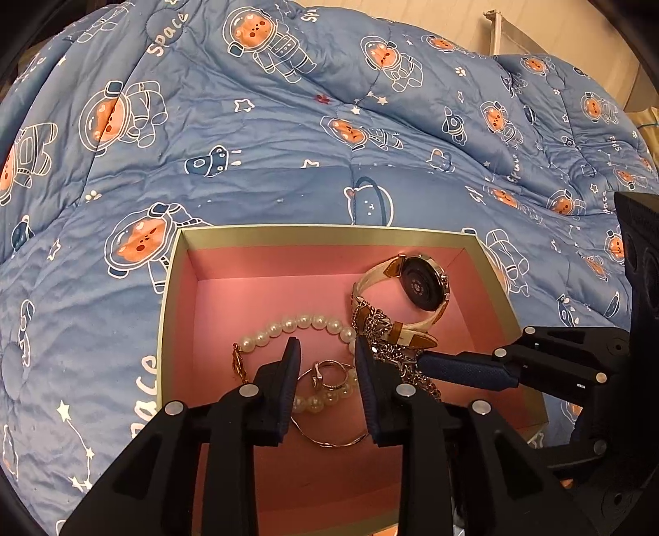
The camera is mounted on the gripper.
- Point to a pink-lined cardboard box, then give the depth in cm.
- column 174, row 297, 10 cm
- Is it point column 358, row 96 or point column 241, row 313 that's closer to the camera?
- Point column 241, row 313.
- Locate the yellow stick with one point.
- No yellow stick in this image.
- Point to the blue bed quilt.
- column 269, row 135
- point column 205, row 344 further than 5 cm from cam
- Yes.
